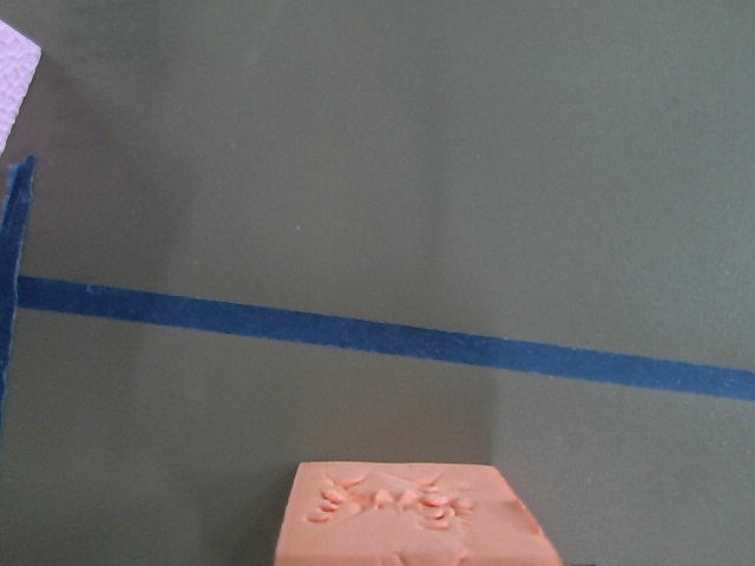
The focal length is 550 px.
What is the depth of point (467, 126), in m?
0.173
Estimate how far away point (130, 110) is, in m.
0.169
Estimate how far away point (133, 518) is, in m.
0.170
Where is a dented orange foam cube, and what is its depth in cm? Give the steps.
Position in the image: (355, 513)
Edge pixels: (286, 514), (531, 514)
Size in the image = 531 − 286 = 245 px
Actual size ≈ 6.1 cm
Depth = focal length × actual size ÷ size in the image = 550 × 6.1 ÷ 245 = 13.7 cm
